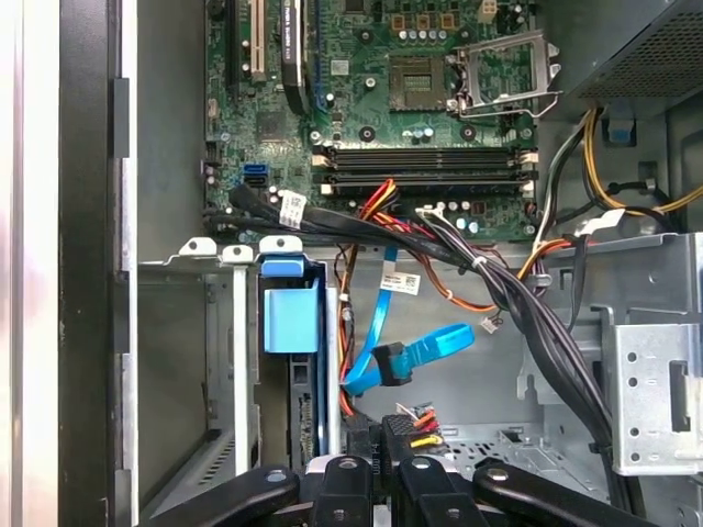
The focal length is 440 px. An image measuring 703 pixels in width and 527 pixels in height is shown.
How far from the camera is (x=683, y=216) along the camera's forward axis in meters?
0.308

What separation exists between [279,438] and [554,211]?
9.85 inches

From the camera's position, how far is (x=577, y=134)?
31.3cm

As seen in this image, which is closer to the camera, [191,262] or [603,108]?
[191,262]

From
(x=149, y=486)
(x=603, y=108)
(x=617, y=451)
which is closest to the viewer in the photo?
(x=617, y=451)

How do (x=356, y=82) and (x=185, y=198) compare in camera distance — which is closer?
(x=185, y=198)

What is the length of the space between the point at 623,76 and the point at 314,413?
26.7cm

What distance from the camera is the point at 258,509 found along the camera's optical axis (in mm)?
95

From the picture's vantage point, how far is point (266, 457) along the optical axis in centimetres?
18.1

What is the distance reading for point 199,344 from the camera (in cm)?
31.2

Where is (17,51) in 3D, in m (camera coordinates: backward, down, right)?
(-0.342, -0.172, -0.263)

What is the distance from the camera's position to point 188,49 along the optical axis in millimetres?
289

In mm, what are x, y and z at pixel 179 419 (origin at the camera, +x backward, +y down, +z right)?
(-261, 91, -102)

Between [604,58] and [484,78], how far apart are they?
0.090 m

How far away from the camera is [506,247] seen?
1.065ft

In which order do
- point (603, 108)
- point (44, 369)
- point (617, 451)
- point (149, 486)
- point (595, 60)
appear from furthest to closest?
1. point (44, 369)
2. point (603, 108)
3. point (595, 60)
4. point (149, 486)
5. point (617, 451)

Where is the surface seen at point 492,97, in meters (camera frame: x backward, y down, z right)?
(-0.321, -0.127, 0.107)

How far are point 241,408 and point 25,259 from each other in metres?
0.270

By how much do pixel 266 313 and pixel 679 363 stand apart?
0.168 metres

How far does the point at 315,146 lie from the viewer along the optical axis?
302mm

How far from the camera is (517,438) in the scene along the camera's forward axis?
1.059 feet

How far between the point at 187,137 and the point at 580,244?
0.250m

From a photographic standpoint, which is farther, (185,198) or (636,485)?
(185,198)
